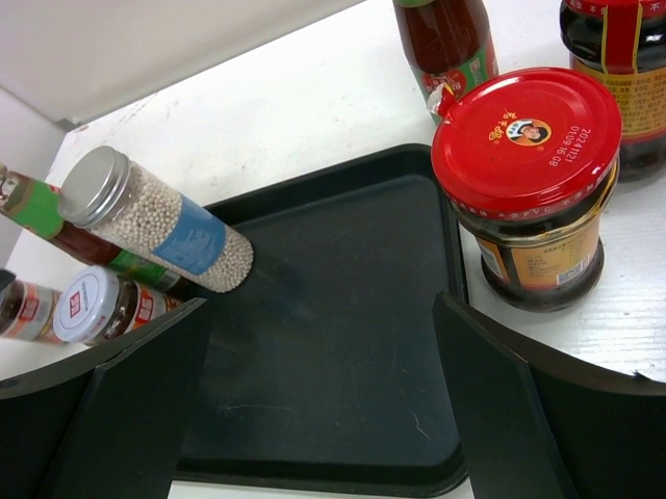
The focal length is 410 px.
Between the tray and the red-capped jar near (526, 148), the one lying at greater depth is the tray.
